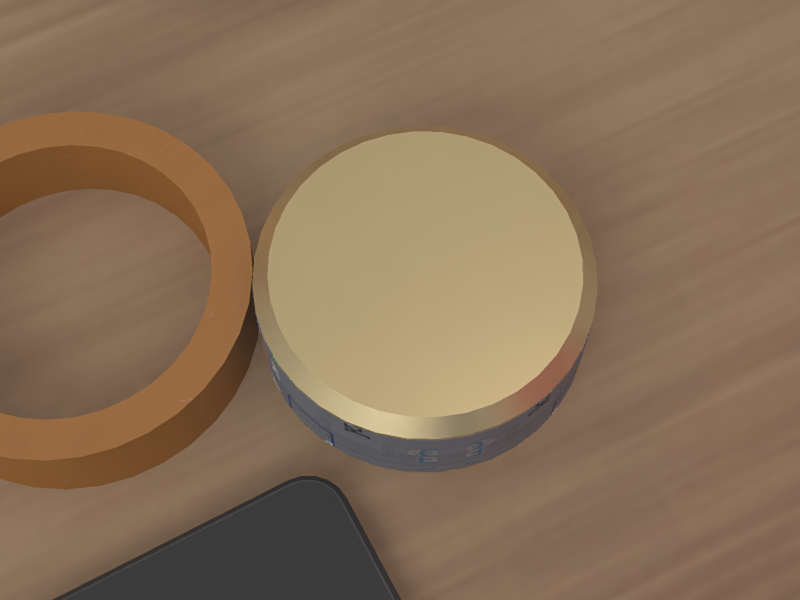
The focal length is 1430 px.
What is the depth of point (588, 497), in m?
0.36
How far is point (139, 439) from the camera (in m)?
0.34
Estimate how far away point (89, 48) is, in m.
0.42
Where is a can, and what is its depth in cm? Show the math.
Position in the image: (424, 297)
Opposite edges: (365, 462), (475, 133)
Size in pixels = sqrt((475 - 365)^2 + (462 - 133)^2) = 347 px
Real size: about 8.8 cm
Distance from the camera = focal length * real size / size in pixels = 1430 * 8.8 / 347 = 36.3 cm
